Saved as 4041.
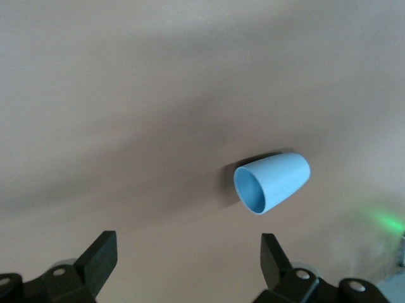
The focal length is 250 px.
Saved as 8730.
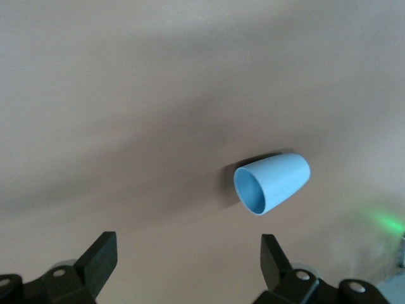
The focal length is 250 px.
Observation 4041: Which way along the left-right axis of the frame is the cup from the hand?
right
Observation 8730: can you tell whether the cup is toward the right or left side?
right
